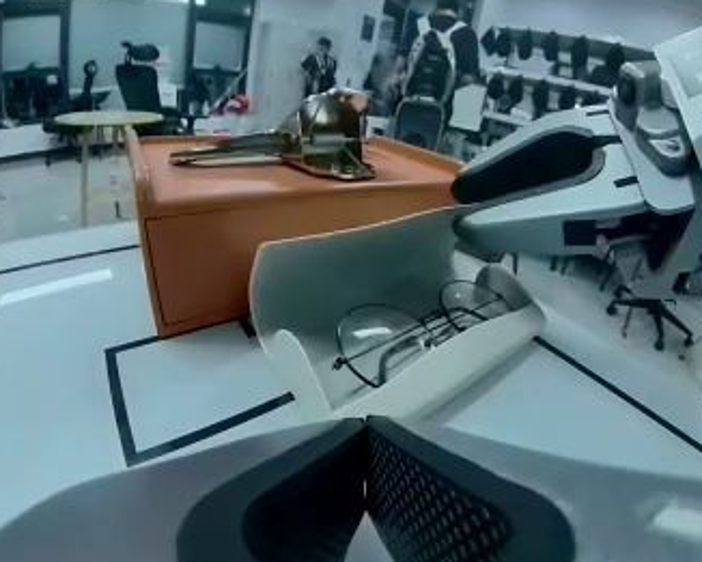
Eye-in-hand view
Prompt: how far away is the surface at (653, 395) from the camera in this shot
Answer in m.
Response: It's roughly 0.156 m from the lens.

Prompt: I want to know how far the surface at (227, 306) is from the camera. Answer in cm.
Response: I'd say 16.9 cm.

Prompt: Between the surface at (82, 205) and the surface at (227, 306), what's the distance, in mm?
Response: It comes to 1971 mm.

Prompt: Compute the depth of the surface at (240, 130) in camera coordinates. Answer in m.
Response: 4.288 m, roughly.

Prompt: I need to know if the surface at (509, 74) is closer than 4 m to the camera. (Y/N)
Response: Y

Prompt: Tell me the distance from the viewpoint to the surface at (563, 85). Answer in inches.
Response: It's roughly 81.1 in from the lens.

